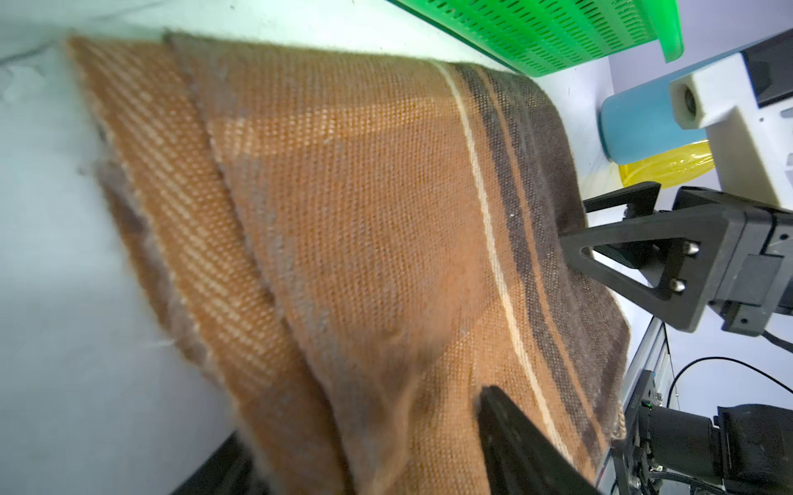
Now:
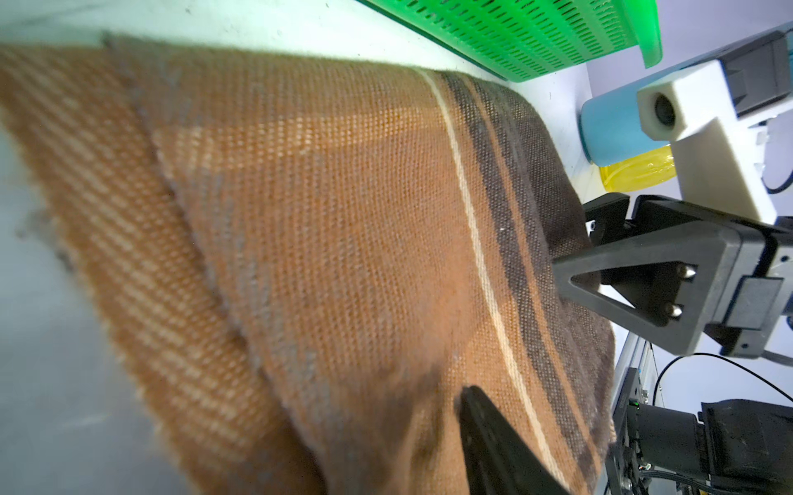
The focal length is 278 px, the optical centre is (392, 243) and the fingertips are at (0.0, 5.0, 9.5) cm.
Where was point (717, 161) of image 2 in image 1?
[740, 148]
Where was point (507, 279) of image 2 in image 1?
[516, 263]
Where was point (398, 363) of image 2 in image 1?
[400, 327]
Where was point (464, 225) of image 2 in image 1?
[477, 210]
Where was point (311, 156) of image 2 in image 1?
[333, 144]
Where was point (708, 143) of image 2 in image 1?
[733, 131]
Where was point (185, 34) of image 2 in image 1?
[229, 29]
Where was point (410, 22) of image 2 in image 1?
[430, 17]
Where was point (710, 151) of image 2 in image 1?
[734, 139]
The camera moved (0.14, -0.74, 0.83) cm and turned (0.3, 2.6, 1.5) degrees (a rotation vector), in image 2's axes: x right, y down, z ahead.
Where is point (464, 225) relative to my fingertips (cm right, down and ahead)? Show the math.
Match in image 1: (477, 210)
Lens distortion: small
With the camera's turn undone = (477, 210) rotated by (-0.3, -2.6, -1.5) degrees = (462, 210)
Parallax in y = 210 - 225 = -15 px
Pixels from centre = 210 - 243 = -33 px
Depth = (focal length * move down - pixels from centre * move ahead) / parallax = (278 * (-0.74) - (-33) * 0.83) / (-15) = (-205.72 - (-27.39)) / (-15) = -178.33 / (-15) = 11.9 cm
Right of the camera = (x - centre x) * depth / focal length = (464 - 392) * 11.9 / 278 = 3.1 cm
Down from the camera = (y - centre y) * depth / focal length = (225 - 243) * 11.9 / 278 = -0.8 cm
Offset = (right, down, depth) - fingertips = (3.1, -0.8, 11.9) - (0.0, 5.0, 9.5) = (3.1, -5.8, 2.4) cm
Between the fingers? no
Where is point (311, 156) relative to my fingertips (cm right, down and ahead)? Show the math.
Match in image 1: (333, 144)
Lens distortion: small, but non-square pixels can throw off triangulation
Depth by eye ~ 8.4 cm
Right of the camera = (x - centre x) * depth / focal length = (311 - 392) * 8.4 / 278 = -2.4 cm
Down from the camera = (y - centre y) * depth / focal length = (156 - 243) * 8.4 / 278 = -2.6 cm
Offset = (right, down, depth) - fingertips = (-2.4, -2.6, 8.4) - (0.0, 5.0, 9.5) = (-2.4, -7.6, -1.1) cm
Between the fingers? no
